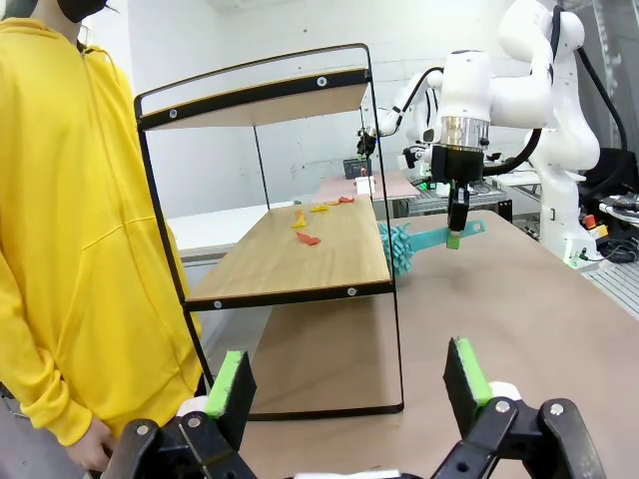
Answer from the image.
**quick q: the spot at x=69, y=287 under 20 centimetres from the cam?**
No.

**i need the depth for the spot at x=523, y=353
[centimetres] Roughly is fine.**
Measured from the camera, the spot at x=523, y=353 is 41 centimetres away.

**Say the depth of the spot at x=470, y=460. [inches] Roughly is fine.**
The spot at x=470, y=460 lies at roughly 3 inches from the camera.

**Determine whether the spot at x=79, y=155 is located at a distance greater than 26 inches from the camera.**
No.

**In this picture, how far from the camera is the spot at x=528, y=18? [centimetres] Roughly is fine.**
In camera coordinates, the spot at x=528, y=18 has a depth of 56 centimetres.

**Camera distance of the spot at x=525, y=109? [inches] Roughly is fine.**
The spot at x=525, y=109 is at a depth of 20 inches.

